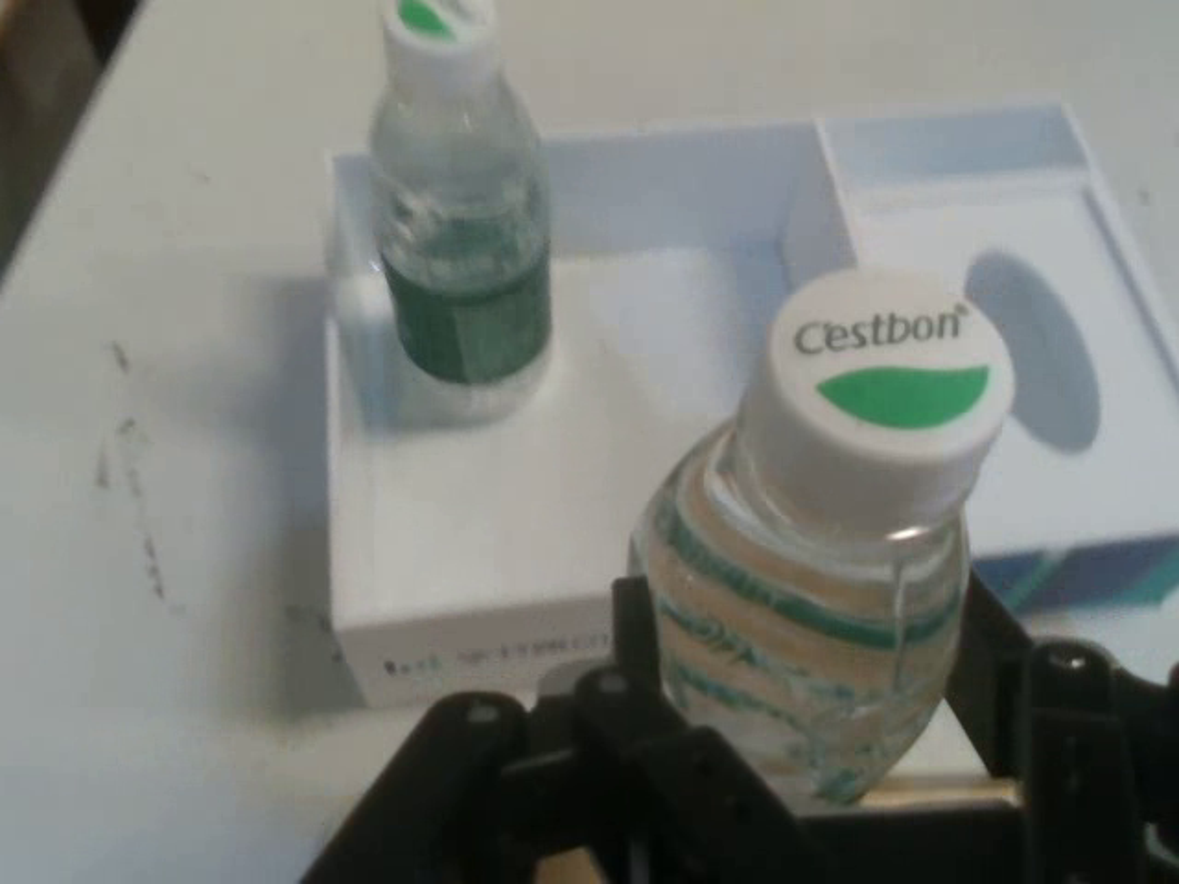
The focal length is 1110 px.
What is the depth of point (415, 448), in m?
0.454
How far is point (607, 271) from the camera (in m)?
0.505
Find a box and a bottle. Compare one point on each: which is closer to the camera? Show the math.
Box: at (481, 538), depth ≈ 43.4 cm
Bottle: at (461, 185), depth ≈ 33.8 cm
Comparison: 33.8 < 43.4
Closer: bottle
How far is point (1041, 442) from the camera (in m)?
0.381
